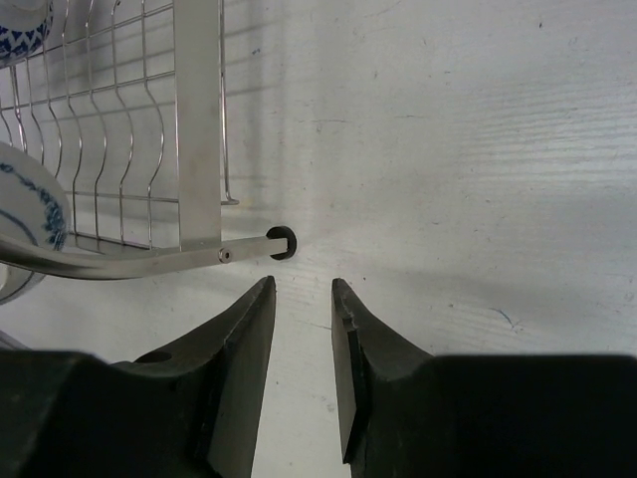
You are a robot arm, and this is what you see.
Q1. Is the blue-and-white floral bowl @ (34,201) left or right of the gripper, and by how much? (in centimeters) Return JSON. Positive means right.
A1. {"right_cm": -15.9}

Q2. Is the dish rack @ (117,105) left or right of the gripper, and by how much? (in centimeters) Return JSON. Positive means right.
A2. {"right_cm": -18.9}

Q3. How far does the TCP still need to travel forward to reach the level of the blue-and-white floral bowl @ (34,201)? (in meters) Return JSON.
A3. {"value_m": 0.077}

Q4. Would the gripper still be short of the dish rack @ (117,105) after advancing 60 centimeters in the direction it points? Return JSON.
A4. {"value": false}

